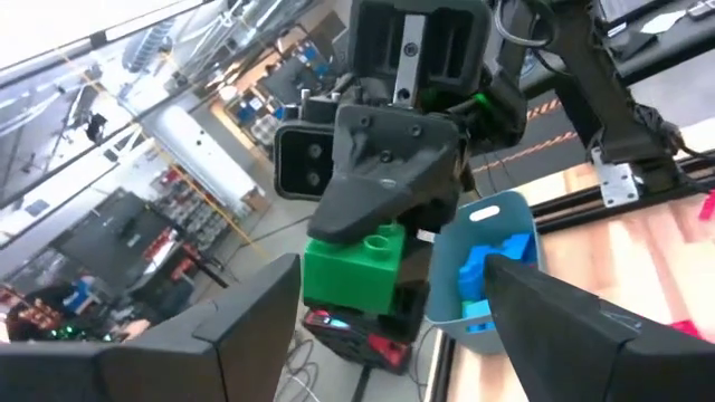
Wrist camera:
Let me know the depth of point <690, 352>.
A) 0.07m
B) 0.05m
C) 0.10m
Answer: B
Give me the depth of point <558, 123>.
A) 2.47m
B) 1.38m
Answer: A
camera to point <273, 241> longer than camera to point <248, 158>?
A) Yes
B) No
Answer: B
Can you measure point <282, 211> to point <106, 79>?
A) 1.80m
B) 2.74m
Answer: B
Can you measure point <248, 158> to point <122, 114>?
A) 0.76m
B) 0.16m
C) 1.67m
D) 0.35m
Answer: C
